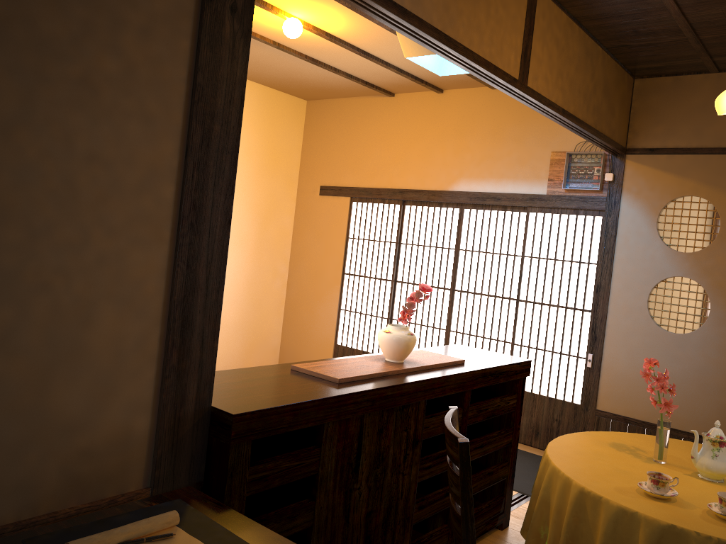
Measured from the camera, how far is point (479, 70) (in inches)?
123

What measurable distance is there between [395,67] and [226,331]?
3.16 metres

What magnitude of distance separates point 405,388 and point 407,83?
3927mm

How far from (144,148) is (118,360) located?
0.58m

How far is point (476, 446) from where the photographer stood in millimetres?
3205

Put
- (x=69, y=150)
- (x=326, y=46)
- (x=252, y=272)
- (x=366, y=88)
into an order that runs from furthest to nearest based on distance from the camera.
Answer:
1. (x=252, y=272)
2. (x=366, y=88)
3. (x=326, y=46)
4. (x=69, y=150)

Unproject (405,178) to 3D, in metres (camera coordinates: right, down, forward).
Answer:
(0.42, -0.75, 6.19)

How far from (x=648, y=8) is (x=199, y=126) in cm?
294

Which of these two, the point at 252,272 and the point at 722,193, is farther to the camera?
the point at 252,272

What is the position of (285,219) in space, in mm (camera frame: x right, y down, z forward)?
(-866, -386, 7014)

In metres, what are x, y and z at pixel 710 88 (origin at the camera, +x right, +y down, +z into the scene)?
(2.52, -1.20, 4.55)

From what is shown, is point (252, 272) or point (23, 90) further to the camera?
point (252, 272)

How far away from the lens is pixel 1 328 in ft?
4.83

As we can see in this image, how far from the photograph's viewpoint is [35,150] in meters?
1.49

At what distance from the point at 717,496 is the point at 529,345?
2.85m

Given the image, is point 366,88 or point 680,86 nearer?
point 680,86

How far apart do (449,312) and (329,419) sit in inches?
146

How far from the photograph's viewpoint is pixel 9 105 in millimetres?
1440

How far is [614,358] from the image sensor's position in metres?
4.86

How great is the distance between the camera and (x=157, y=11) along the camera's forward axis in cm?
170

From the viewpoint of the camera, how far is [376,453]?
2532 millimetres

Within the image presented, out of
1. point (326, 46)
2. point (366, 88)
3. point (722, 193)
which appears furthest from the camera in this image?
point (366, 88)

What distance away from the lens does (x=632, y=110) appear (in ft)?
16.0
